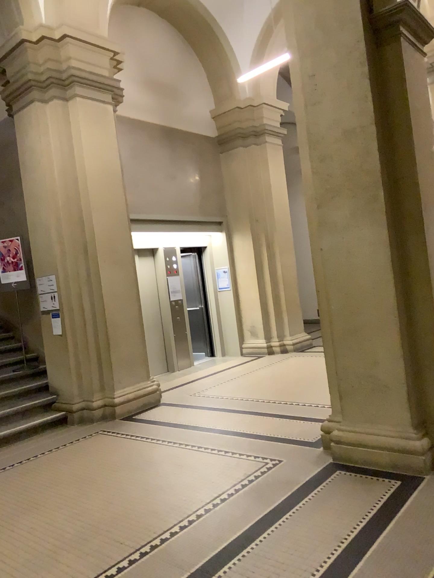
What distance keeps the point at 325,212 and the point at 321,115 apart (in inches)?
28.5

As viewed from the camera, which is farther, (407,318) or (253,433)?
(253,433)

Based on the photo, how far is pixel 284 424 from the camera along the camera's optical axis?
460 centimetres

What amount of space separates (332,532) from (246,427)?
203cm

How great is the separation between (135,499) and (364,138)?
3.02 metres

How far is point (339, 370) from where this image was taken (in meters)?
3.73

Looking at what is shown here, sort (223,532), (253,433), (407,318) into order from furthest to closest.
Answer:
(253,433) > (407,318) > (223,532)

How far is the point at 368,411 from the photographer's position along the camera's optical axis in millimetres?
3545

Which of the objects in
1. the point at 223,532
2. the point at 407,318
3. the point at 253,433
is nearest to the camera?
the point at 223,532

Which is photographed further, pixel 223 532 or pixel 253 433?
pixel 253 433

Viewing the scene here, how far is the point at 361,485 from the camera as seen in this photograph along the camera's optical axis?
319 cm

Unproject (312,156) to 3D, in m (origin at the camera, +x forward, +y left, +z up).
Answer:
(3.68, -0.74, 0.97)

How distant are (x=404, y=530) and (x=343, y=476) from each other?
78 cm

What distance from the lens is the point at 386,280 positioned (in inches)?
134

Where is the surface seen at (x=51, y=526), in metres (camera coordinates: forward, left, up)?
(3.12, 1.06, -1.58)

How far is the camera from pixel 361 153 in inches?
135

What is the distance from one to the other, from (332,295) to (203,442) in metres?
1.81

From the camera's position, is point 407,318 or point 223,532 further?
point 407,318

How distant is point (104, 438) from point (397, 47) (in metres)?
4.33

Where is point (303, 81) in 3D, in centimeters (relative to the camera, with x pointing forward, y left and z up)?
(370, -67, 156)

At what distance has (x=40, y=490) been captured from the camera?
12.3ft

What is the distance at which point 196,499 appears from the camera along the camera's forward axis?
3.25 m

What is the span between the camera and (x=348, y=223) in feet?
11.6
